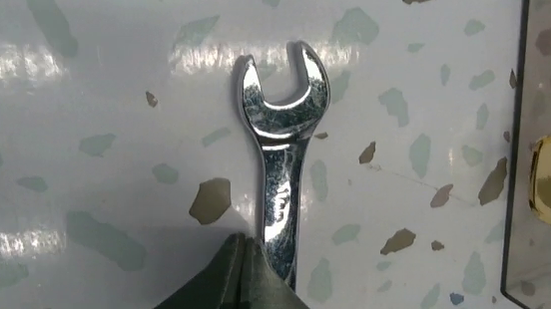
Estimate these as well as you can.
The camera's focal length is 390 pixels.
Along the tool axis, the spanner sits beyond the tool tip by 1 in.
